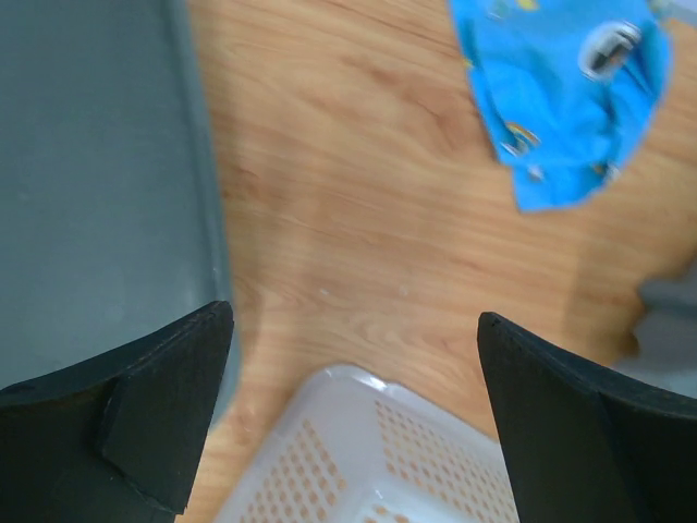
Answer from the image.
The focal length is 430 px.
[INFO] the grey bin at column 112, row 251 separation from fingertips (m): 0.223
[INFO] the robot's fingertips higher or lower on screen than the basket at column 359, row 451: higher
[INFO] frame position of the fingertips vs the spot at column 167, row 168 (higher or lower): lower
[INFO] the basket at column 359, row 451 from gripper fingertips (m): 0.157
